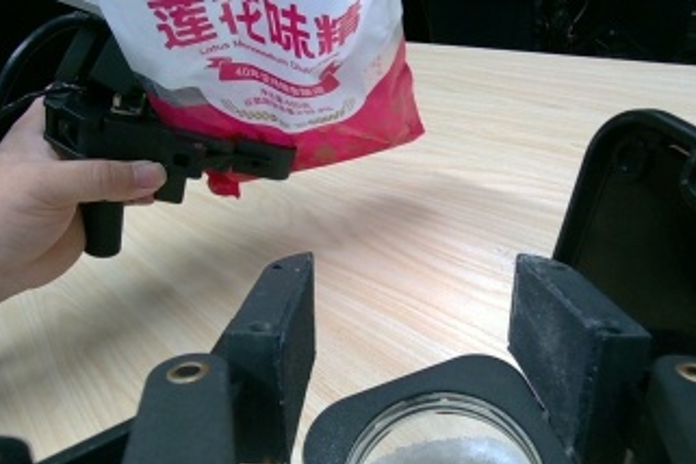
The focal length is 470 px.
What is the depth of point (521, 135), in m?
0.41
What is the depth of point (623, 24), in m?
1.56
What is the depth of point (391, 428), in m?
0.15
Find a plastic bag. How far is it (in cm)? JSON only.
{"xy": [272, 70], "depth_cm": 23.5}
